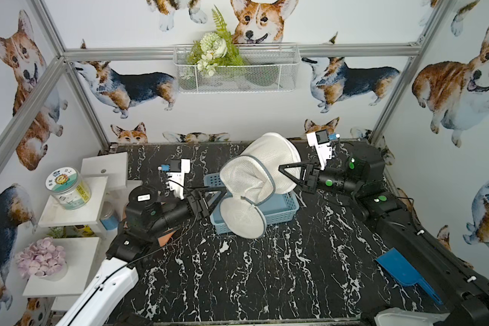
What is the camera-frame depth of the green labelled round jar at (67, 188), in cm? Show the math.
Edge pixels: (53, 202), (81, 174)
Actual size ≈ 9.9 cm
Apparent size = √((81 - 53)² + (202 - 174)²) = 40 px
Focal length ≈ 280 px
Distance = focal length × actual size / apparent size = 280 × 9.9 / 40 = 69.3 cm
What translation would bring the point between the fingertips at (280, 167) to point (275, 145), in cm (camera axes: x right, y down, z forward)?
-1.4, -5.4, -1.8
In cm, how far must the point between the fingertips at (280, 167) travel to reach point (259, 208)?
13.5
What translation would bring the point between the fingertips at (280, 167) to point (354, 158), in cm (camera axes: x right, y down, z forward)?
13.2, -1.9, -13.0
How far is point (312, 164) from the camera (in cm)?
66.0
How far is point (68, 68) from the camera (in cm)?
95.3
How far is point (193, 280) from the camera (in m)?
0.864
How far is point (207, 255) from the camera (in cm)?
91.6
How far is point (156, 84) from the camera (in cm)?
105.1
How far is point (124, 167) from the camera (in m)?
0.948
